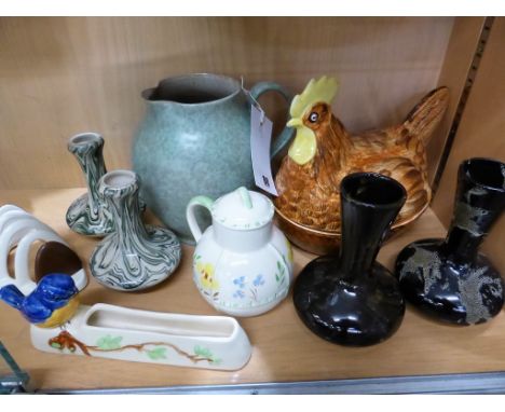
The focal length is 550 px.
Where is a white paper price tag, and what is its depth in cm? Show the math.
Location: (261, 149)
Opposite edges: (257, 107), (267, 191)
Apparent size = √((267 - 257)² + (191 - 107)²) = 85 px
True size ≈ 8.7 cm
Distance = focal length · true size / apparent size = 550 · 8.7 / 85 = 56.3 cm
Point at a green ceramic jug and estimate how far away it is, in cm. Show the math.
Location: (195, 142)
Opposite edges: (154, 211), (236, 80)
Apparent size = √((236 - 154)² + (211 - 80)²) = 155 px
True size ≈ 15.7 cm
Distance = focal length · true size / apparent size = 550 · 15.7 / 155 = 55.7 cm
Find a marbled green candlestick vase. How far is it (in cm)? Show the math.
Location: (132, 239)
Opposite edges: (115, 170), (142, 288)
Apparent size = √((142 - 115)² + (288 - 170)²) = 121 px
True size ≈ 12.0 cm
Distance = focal length · true size / apparent size = 550 · 12.0 / 121 = 54.5 cm
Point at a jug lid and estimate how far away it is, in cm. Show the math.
Location: (243, 209)
Opposite edges: (213, 209), (273, 209)
Apparent size = 273 - 213 = 60 px
True size ≈ 5.4 cm
Distance = focal length · true size / apparent size = 550 · 5.4 / 60 = 49.5 cm
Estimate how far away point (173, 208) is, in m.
0.58
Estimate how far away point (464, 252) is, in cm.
52.0
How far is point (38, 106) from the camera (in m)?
0.64
